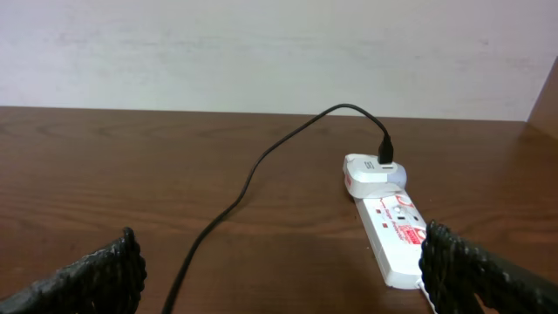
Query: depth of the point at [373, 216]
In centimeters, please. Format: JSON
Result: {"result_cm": 31.5}
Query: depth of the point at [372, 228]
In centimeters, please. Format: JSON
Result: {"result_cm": 30.6}
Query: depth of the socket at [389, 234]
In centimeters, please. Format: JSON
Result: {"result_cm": 29.3}
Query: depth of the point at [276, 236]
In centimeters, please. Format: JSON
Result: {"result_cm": 31.9}
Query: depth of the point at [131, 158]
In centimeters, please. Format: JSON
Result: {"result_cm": 45.7}
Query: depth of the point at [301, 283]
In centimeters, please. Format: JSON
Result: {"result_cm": 27.0}
